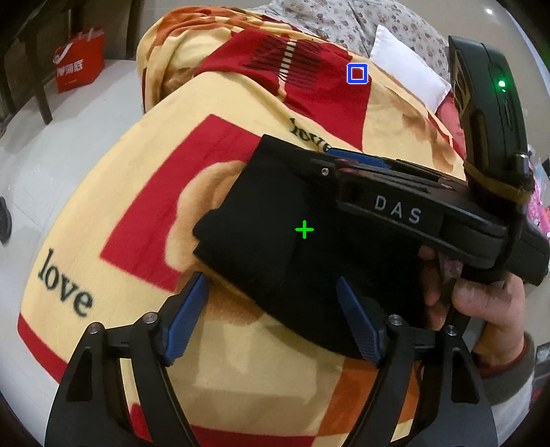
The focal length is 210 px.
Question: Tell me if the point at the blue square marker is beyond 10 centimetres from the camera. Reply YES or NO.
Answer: YES

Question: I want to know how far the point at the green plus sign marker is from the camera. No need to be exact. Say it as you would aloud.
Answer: thirteen centimetres

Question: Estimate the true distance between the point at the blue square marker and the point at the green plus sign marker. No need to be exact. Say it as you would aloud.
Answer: twenty-six centimetres

